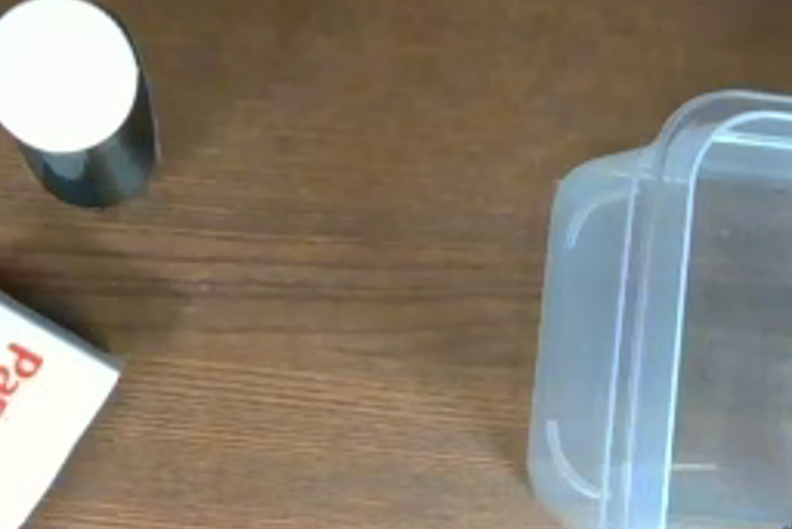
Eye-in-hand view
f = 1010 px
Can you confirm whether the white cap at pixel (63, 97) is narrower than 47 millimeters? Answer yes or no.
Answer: yes
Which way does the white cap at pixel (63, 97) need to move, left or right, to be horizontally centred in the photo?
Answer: right
